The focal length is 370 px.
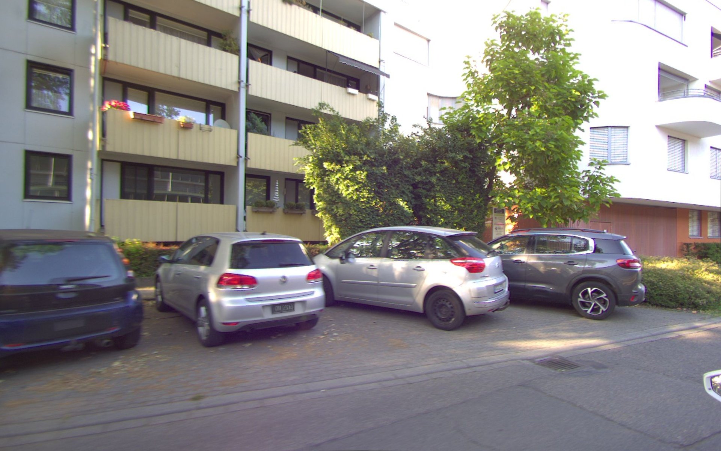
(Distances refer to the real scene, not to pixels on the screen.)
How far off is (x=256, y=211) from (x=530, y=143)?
1006 cm

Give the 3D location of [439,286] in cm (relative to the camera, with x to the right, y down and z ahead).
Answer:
(129, 95, 625)

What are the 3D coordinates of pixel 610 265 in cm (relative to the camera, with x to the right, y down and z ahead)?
(467, 68, 699)

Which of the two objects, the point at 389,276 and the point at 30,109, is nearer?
the point at 389,276

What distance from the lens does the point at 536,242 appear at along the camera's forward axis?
9.09 meters

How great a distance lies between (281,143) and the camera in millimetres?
15201

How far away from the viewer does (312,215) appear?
16.1 m

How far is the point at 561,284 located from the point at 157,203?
1220 centimetres

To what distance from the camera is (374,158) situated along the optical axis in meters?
11.7

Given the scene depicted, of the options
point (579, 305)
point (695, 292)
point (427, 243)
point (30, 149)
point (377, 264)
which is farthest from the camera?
point (30, 149)

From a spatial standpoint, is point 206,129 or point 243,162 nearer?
point 206,129

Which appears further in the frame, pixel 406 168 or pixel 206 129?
pixel 206 129

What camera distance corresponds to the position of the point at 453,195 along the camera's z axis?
12870mm

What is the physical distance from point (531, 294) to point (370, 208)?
5.12 metres

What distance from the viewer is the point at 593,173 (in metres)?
13.0

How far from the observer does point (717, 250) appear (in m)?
21.3

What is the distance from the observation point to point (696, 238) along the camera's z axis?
21.2 meters

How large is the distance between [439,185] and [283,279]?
859 cm

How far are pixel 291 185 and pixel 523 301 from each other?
40.0 feet

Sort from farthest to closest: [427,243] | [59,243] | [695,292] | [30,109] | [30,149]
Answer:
[30,149], [30,109], [695,292], [427,243], [59,243]

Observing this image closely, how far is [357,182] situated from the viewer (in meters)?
11.3

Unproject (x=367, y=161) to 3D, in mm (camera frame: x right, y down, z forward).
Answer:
(133, -2032, 11616)

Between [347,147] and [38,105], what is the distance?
10074 millimetres
